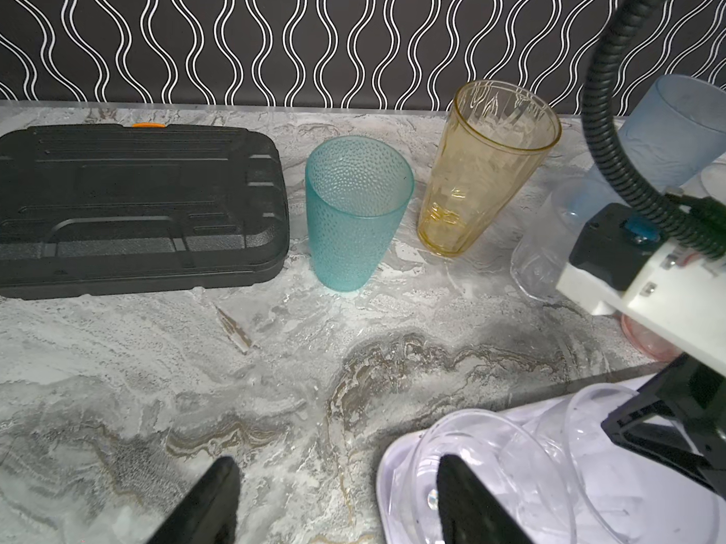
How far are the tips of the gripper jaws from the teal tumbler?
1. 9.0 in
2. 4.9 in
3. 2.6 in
1
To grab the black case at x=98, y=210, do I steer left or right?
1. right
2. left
2
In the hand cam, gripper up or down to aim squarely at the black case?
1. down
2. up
2
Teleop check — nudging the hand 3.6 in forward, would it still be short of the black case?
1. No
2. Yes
2
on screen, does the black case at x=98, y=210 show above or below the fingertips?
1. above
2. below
1
